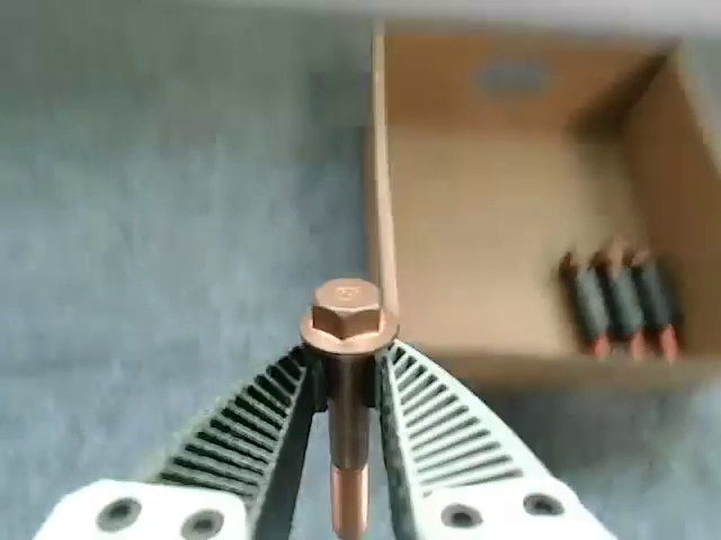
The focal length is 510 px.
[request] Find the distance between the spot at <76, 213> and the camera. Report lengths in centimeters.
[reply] Looks like 29.4 cm.
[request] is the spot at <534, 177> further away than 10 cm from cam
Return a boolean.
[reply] True
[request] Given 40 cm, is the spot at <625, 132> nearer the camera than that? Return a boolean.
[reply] True
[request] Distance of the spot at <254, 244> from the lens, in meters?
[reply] Close to 0.293 m.
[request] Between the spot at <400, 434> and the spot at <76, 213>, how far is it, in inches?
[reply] I'd say 10.7 in.
